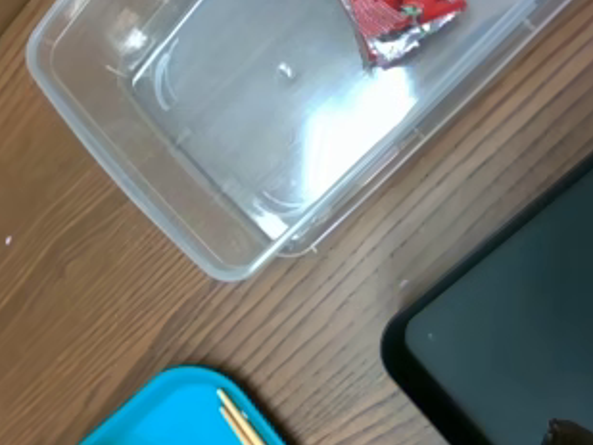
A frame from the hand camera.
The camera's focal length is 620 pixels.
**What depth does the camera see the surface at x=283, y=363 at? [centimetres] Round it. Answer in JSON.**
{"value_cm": 41}

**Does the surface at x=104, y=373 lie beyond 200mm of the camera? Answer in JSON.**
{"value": true}

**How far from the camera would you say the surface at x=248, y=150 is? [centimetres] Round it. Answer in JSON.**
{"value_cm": 42}

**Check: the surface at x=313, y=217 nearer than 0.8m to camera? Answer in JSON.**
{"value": true}

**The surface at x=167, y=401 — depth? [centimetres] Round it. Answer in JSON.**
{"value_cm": 43}

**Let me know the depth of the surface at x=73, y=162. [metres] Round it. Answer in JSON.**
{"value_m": 0.45}

